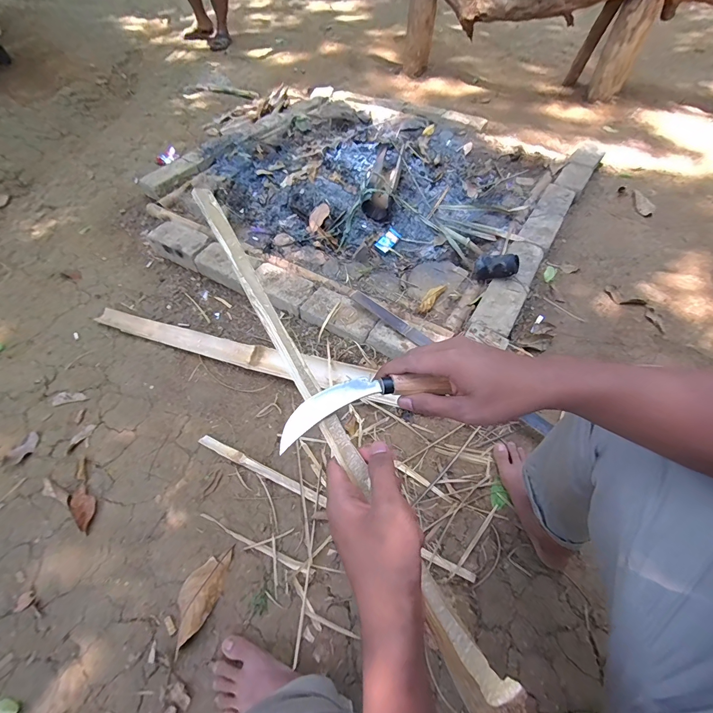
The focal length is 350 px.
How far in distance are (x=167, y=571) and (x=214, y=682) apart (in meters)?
0.210

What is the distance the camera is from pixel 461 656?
0.873 ft

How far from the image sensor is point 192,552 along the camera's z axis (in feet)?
2.356

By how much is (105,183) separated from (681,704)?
2.170 metres

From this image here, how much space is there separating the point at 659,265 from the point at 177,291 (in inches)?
63.32

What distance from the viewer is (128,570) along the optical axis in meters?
0.696

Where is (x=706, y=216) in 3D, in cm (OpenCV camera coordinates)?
(133.1, -53.4, 135.1)

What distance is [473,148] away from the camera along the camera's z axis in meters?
1.614

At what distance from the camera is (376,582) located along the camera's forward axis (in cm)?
22.6

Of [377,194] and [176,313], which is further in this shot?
[377,194]

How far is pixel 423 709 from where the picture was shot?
209mm

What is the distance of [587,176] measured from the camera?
57.25 inches

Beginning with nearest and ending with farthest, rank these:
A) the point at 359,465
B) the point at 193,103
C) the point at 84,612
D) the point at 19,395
the point at 359,465
the point at 84,612
the point at 19,395
the point at 193,103

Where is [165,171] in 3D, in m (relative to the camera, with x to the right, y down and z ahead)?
(-0.779, -0.754, 1.445)

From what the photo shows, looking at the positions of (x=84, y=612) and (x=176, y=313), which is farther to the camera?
(x=176, y=313)

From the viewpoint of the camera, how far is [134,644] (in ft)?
2.087

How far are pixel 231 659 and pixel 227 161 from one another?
5.432 feet

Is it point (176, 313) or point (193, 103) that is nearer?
point (176, 313)

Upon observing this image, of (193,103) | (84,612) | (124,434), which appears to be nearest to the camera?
(84,612)

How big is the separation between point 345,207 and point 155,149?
3.613 ft

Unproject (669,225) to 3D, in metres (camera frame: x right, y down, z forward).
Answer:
(1.168, -0.490, 1.325)

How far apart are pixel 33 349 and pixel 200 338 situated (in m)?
0.504

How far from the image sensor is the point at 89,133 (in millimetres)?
2025
